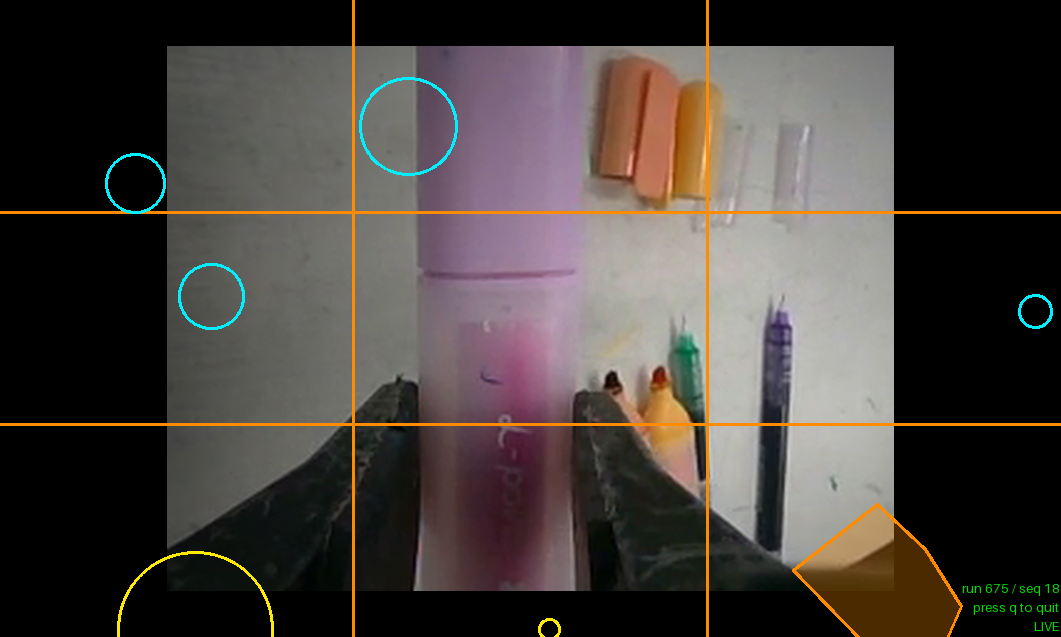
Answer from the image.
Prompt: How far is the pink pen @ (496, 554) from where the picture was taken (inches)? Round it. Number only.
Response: 6

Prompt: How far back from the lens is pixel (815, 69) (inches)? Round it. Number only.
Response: 16

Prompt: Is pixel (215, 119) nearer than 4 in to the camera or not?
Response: no

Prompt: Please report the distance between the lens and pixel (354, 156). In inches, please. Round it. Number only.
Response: 10

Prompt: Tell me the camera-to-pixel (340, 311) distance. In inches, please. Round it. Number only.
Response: 10

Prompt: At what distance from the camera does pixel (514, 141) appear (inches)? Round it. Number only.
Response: 5

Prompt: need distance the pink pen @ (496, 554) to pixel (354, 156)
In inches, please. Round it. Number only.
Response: 6

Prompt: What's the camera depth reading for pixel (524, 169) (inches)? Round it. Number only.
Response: 5

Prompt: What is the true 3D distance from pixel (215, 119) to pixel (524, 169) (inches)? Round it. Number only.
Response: 5

